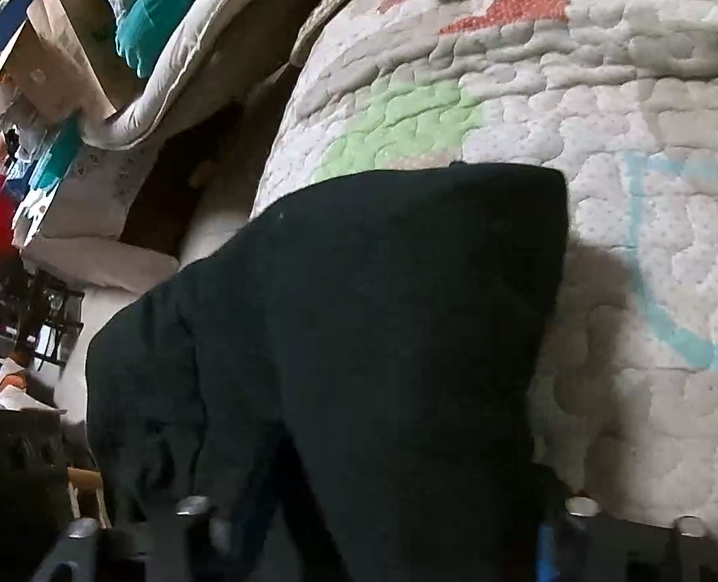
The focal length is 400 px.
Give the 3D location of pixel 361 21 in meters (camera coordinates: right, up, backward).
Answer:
(-0.002, 0.234, -0.287)

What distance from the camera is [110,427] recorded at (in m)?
0.15

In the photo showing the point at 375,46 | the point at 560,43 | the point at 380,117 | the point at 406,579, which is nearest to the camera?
the point at 406,579

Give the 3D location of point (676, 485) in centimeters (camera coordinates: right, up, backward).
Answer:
(10.0, -5.9, -8.4)

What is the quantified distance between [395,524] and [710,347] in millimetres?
116

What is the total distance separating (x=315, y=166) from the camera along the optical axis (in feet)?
0.78

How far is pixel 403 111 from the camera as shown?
207 millimetres

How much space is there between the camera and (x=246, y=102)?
1.25 meters

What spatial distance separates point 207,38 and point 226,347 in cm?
43.3

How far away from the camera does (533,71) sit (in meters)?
0.16

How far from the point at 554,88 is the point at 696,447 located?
16.5 centimetres

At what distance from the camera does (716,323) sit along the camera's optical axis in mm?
93

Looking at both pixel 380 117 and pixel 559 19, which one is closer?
pixel 559 19

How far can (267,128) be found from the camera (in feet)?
3.52

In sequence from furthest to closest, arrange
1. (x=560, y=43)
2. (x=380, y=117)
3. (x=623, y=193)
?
(x=380, y=117) > (x=560, y=43) > (x=623, y=193)

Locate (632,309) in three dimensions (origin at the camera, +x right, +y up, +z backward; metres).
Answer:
(0.094, -0.005, -0.114)

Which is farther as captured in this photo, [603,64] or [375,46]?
[375,46]

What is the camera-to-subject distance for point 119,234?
3.200 feet

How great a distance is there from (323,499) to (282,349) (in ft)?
0.14

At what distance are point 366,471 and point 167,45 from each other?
1.908 feet

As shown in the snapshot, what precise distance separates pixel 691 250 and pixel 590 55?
0.10 meters

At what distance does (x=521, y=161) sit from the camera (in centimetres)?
15.6

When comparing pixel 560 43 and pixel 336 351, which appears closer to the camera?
pixel 336 351
